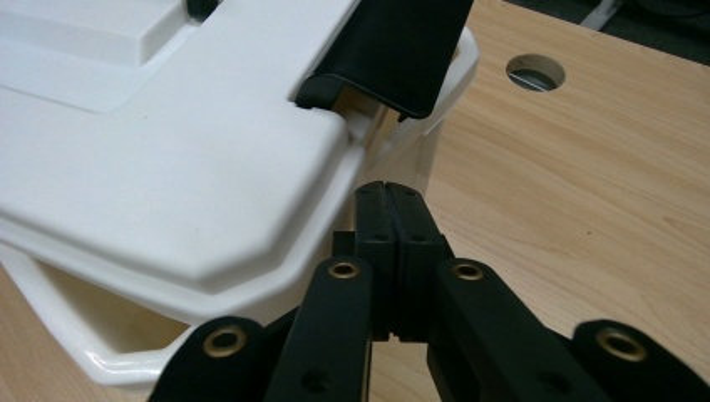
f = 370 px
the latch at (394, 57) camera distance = 9.9 cm
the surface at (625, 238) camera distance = 23.3 cm
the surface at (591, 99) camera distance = 29.5 cm
